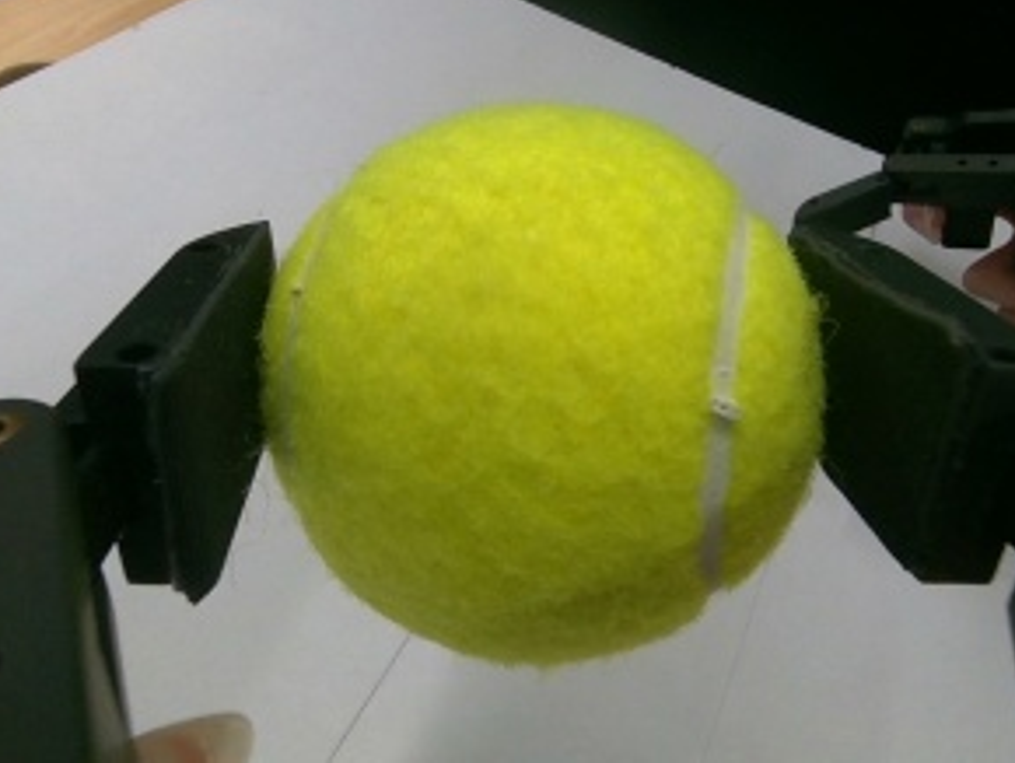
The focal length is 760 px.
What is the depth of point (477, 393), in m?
0.060
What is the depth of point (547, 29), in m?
0.488
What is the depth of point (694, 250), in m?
0.065
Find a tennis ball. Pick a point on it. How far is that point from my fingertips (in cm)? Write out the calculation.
Where the fingertips would meet: pixel (512, 310), depth: about 10.8 cm
Tennis ball: pixel (544, 383), depth: about 6.0 cm
Forward = object depth - fingertip depth = 6.0 - 10.8 = -4.8 cm
Right of the fingertips: about 0.0 cm
Down from the fingertips: about 0.8 cm
Straight-line distance = sqrt(forward^2 + right^2 + down^2) = sqrt((-4.8)^2 + 0.0^2 + 0.8^2) = 4.9 cm
